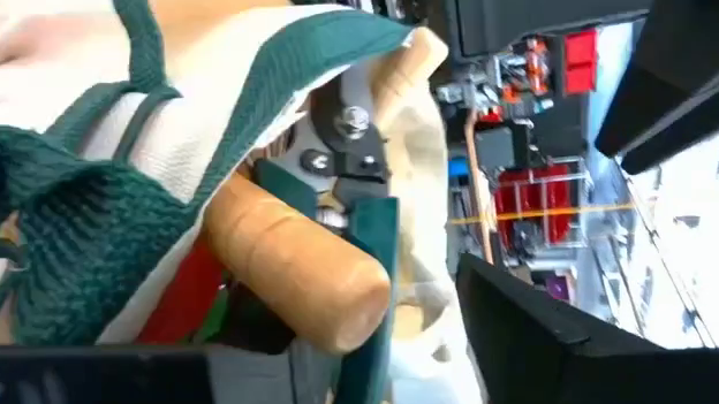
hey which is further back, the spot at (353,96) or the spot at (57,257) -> spot at (353,96)
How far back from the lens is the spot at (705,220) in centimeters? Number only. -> 337.7
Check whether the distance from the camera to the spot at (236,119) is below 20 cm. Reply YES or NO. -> YES
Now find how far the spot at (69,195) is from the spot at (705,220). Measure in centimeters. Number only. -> 462.8
